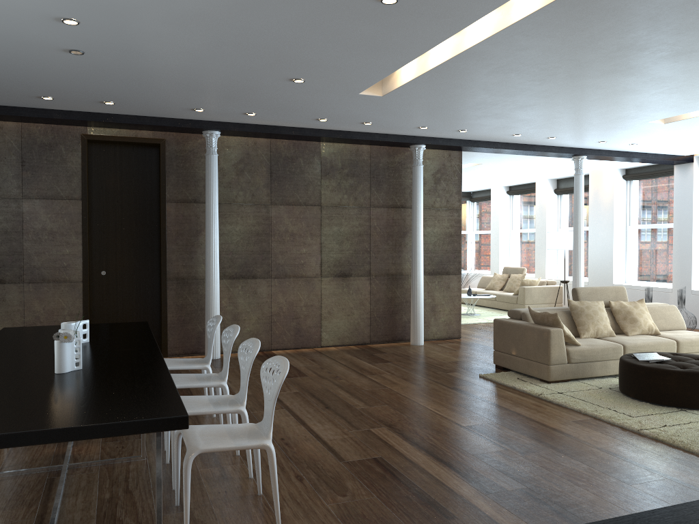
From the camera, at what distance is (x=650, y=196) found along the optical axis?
1180 centimetres

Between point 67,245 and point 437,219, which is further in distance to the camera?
point 437,219

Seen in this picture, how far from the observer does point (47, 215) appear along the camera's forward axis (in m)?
7.27

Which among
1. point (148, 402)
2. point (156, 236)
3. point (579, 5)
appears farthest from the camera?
point (156, 236)

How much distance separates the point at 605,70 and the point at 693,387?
9.42ft

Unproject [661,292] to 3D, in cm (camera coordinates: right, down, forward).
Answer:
(574, 56, 1116)

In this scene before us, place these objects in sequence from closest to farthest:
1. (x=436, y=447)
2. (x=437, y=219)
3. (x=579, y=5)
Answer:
(x=579, y=5) → (x=436, y=447) → (x=437, y=219)

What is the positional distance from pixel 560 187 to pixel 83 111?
1066 centimetres

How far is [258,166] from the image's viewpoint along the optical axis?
8.18 meters

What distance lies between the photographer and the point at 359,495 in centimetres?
351

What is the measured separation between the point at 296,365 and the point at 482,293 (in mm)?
7626

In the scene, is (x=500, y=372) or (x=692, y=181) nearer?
(x=500, y=372)

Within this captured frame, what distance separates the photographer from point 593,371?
645 cm

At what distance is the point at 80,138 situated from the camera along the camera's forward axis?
24.2 feet

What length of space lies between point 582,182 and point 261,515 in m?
8.25

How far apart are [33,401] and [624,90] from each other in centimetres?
580

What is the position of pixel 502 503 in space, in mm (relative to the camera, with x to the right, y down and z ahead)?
(863, 1359, 3409)

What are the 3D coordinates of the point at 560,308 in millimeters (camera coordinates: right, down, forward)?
(2540, 554, 7277)

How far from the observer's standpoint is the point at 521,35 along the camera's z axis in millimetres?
4447

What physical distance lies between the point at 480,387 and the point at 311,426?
2.11 meters

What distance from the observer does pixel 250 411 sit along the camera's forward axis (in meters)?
5.30

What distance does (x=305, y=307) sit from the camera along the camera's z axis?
27.8ft

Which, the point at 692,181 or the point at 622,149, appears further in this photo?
the point at 692,181
